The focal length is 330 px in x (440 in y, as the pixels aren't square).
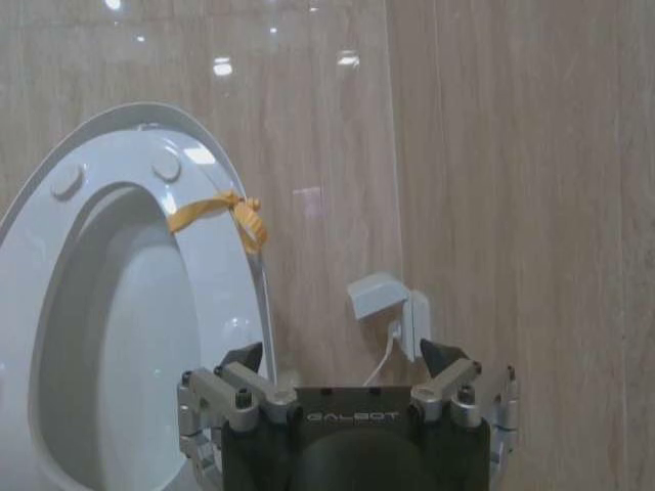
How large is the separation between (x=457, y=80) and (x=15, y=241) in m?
0.648

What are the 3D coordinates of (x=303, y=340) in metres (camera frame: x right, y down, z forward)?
(-0.062, 0.150, 0.733)

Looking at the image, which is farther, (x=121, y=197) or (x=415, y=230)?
(x=415, y=230)

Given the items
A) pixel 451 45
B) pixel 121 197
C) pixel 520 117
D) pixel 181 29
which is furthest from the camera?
pixel 181 29

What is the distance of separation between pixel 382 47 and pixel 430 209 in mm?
325

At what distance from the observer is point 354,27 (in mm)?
769

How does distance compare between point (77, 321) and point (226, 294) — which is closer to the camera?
point (226, 294)

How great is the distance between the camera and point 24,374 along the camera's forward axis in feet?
1.266

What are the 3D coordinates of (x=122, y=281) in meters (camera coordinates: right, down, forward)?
(-0.306, 0.035, 0.480)

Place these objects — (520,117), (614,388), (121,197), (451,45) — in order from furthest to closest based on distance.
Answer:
1. (451,45)
2. (121,197)
3. (520,117)
4. (614,388)

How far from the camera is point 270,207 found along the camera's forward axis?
0.737 m

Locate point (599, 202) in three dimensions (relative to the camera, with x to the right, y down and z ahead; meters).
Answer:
(0.241, -0.032, 0.295)

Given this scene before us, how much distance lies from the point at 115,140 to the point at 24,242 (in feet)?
0.482

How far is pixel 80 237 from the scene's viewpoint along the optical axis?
0.436 m

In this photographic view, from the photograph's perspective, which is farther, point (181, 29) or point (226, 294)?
point (181, 29)

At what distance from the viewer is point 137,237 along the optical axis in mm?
482

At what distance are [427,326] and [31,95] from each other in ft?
2.964

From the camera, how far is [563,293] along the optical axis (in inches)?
13.43

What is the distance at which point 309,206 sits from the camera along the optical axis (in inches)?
29.29

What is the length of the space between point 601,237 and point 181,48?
78.9cm

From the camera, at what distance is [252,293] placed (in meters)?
0.389

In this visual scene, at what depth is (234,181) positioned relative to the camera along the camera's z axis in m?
0.455

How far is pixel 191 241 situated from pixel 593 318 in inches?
17.34
